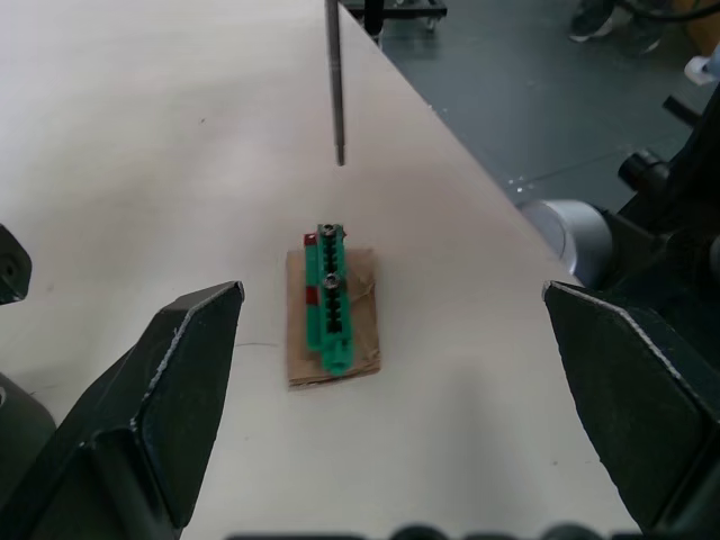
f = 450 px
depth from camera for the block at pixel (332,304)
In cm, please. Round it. 13 cm
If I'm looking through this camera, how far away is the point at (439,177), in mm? 189 mm
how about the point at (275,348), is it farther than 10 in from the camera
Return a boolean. False
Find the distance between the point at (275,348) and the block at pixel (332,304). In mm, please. 23 mm
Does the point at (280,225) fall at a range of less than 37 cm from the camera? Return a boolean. True
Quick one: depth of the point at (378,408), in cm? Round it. 12 cm
